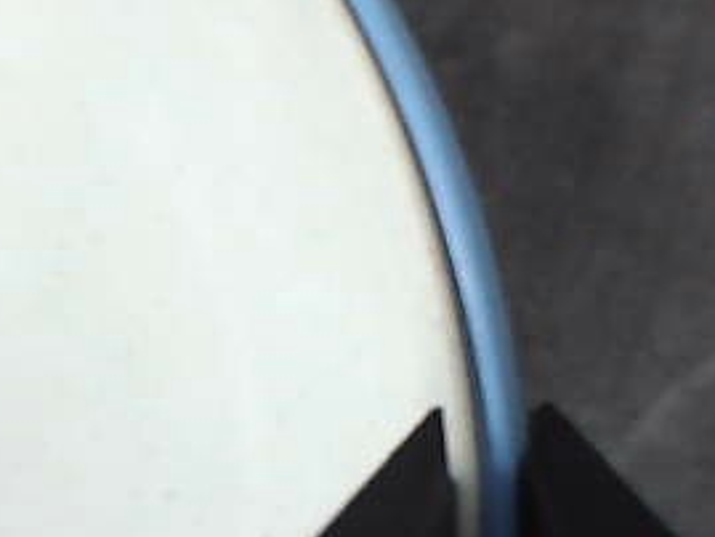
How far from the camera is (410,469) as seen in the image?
0.11 metres

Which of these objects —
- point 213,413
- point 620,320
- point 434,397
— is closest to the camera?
point 434,397

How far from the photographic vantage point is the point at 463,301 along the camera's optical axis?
0.11m

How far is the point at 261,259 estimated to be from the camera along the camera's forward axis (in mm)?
139

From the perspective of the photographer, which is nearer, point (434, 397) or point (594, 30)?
point (434, 397)

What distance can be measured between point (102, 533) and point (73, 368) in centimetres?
2.1

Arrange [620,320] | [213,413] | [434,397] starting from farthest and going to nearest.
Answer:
[620,320] → [213,413] → [434,397]

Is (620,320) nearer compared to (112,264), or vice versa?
(112,264)

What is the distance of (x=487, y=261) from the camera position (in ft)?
0.37

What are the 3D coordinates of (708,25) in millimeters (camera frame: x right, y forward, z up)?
(69, 227, 48)

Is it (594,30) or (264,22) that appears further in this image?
(594,30)

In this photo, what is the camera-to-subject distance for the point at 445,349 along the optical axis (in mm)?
118

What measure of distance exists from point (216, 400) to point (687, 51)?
0.423 feet

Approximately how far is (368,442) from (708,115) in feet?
0.40

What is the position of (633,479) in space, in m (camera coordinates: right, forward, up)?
(0.050, 0.218, -0.039)

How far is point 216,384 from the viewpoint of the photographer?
146 mm

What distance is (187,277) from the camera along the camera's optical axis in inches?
5.78

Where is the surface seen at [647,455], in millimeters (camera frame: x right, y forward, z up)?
(53, 217, -34)

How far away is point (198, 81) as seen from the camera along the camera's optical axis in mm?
140

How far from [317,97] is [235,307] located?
0.03m

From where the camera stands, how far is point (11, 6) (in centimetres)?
15.6

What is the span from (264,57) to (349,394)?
38 millimetres

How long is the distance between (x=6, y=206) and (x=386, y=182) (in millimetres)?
59
